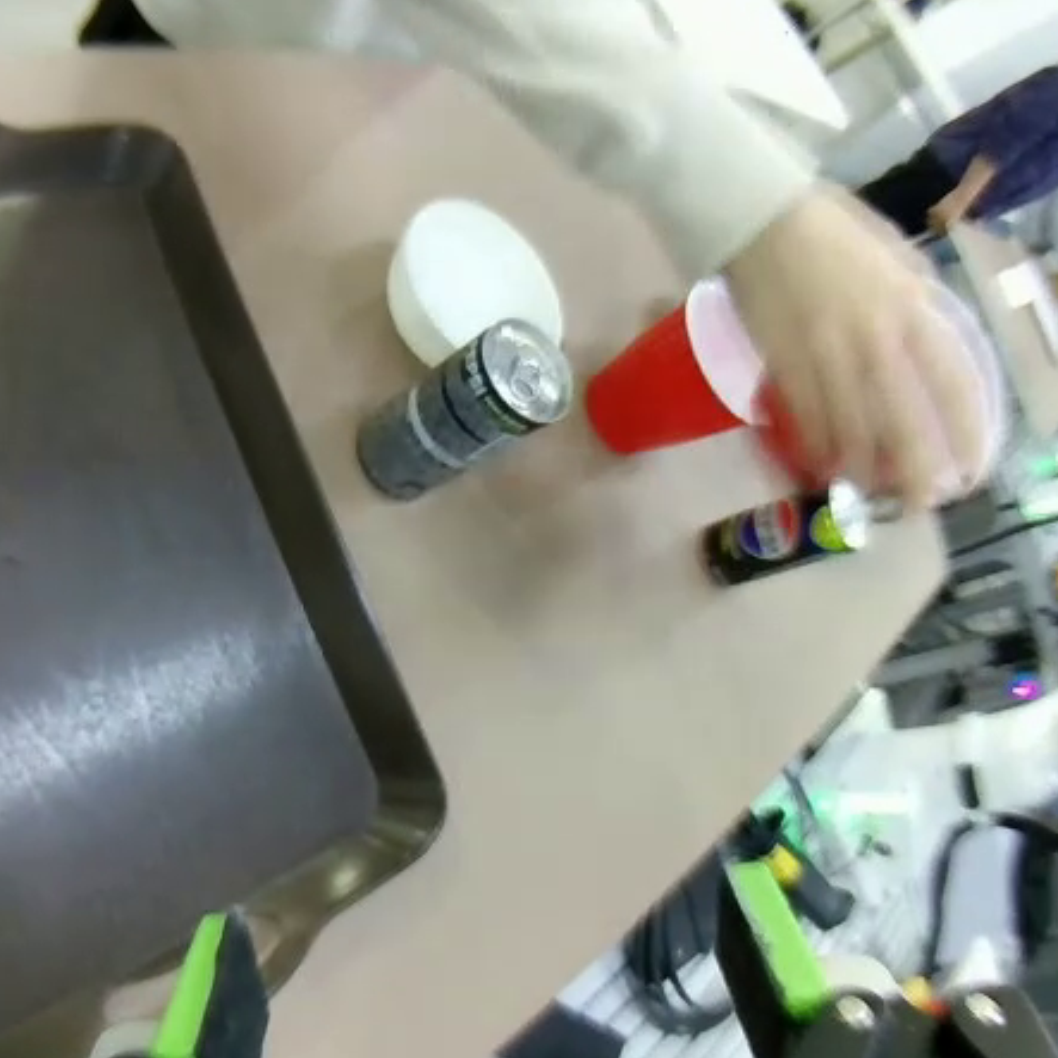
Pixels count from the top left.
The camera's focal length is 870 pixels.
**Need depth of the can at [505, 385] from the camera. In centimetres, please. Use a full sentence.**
Relative to the camera, the can at [505, 385] sits at a depth of 36.3 cm.

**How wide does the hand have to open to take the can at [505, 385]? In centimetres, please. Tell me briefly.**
The can at [505, 385] has a width of 4.6 cm.

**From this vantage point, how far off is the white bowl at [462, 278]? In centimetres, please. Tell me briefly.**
The depth of the white bowl at [462, 278] is 45.7 cm.

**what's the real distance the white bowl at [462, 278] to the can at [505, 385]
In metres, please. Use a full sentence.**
The real-world distance between the white bowl at [462, 278] and the can at [505, 385] is approximately 0.127 m.

